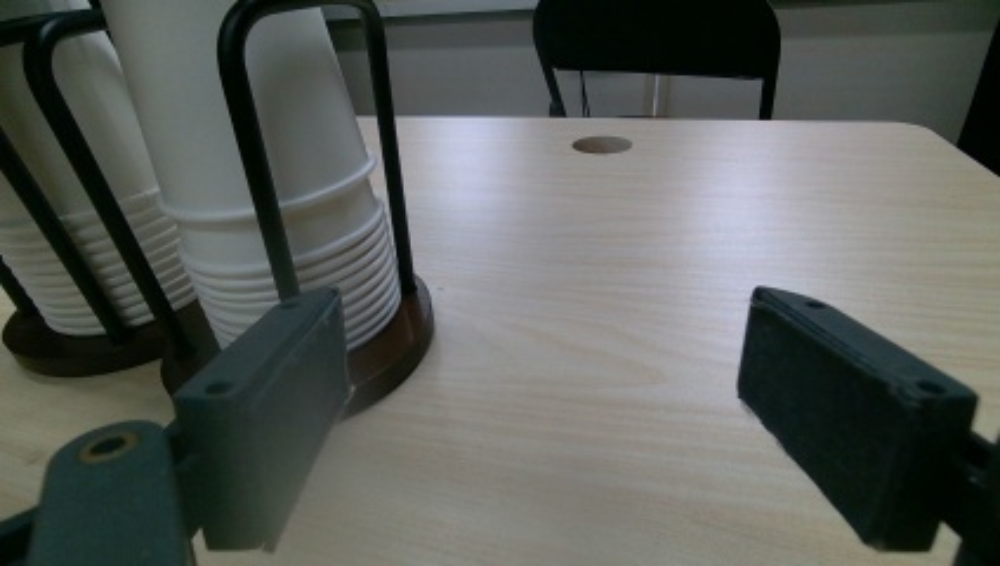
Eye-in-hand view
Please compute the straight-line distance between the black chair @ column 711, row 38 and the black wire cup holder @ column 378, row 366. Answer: Somewhere around 87.6 centimeters.
